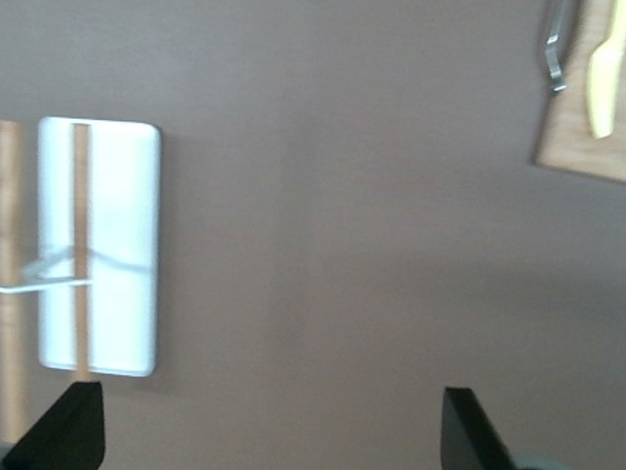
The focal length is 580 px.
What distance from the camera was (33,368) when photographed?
22.43 inches

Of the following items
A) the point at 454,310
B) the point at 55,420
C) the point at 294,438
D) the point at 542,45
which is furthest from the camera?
the point at 294,438

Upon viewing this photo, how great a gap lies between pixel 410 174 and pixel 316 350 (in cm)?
18.6

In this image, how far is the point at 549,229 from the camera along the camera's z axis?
512 millimetres

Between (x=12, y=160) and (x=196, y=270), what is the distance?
0.193 m

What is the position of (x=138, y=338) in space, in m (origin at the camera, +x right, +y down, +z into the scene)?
(-0.165, 0.098, 0.550)

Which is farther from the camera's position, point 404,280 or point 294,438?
point 294,438

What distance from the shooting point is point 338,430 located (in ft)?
1.847

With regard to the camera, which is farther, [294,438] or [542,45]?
[294,438]

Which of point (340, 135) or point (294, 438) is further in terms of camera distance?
point (294, 438)

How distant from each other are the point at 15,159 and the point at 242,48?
0.207 metres

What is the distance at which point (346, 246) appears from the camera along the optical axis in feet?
1.723

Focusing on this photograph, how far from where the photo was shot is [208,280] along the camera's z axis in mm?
538

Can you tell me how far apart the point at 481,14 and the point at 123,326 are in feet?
1.407

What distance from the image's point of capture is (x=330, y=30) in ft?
1.596

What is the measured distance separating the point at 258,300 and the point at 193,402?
123 mm

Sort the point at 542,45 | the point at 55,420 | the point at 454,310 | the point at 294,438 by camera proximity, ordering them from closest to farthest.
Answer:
the point at 55,420 < the point at 542,45 < the point at 454,310 < the point at 294,438

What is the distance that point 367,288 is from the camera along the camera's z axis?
0.532m

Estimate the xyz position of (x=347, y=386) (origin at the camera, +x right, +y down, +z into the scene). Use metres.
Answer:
(0.033, 0.142, 0.553)

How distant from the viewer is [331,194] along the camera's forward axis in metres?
0.516

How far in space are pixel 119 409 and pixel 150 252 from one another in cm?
16.5

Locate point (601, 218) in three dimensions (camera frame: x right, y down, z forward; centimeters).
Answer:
(25.5, -1.5, 50.8)

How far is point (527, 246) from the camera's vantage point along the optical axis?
1.694ft
